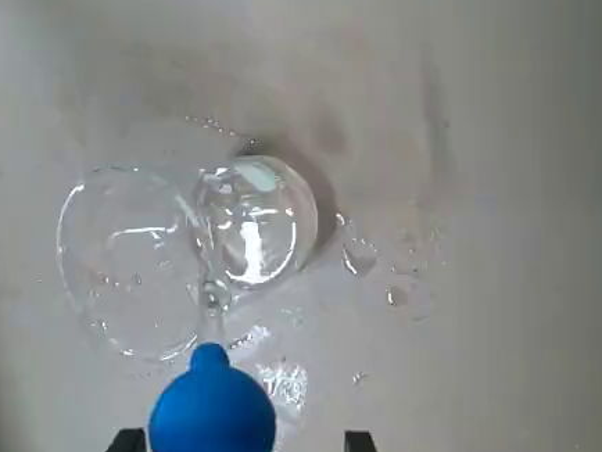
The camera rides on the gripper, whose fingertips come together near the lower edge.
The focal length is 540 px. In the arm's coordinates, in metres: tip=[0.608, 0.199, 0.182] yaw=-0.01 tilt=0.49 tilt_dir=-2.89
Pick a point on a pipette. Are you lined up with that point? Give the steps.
Pipette: pixel (211, 418)
Going straight down, the gripper lands at: (247, 451)
Gap right in the image ≈ 0.001 m
Gap up in the image ≈ 0.020 m
Image right, in the arm's axes = (cos(yaw), sin(yaw)) = (cos(-0.01), sin(-0.01)) = (1.000, -0.010)
Image up, in the arm's axes = (-sin(yaw), cos(yaw)) = (0.010, 1.000)
Move = gap right × image right + gap up × image up = 0.001 × (1.000, -0.010) + 0.020 × (0.010, 1.000) = (0.001, 0.020) m
Target = tip + move = (0.608, 0.199) + (0.001, 0.020) = (0.609, 0.219) m
Distance to move = √(0.001² + 0.020²) = 0.02002 m
Lined up (within 0.02 m)? 0.02002 ≥ 0.02, so no
